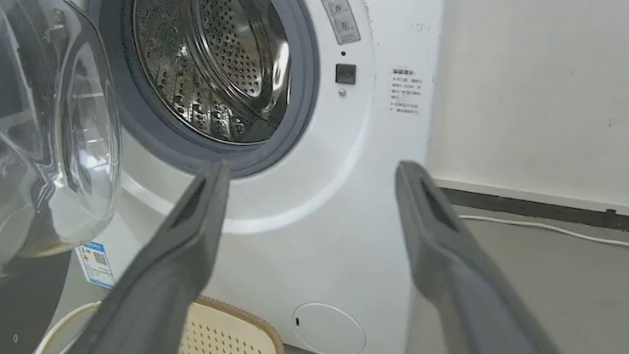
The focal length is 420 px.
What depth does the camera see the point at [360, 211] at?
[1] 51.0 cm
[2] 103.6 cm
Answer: [1] 51.0 cm
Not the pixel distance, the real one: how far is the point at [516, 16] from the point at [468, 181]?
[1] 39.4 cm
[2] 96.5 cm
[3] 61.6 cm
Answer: [1] 39.4 cm
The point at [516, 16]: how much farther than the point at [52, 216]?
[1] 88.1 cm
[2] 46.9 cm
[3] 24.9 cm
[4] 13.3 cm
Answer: [2] 46.9 cm
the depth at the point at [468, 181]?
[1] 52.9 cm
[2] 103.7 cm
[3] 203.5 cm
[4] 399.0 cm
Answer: [2] 103.7 cm
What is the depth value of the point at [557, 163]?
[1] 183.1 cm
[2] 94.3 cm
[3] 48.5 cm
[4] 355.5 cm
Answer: [2] 94.3 cm
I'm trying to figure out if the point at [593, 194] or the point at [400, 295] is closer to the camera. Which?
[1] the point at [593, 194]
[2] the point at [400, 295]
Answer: [2] the point at [400, 295]
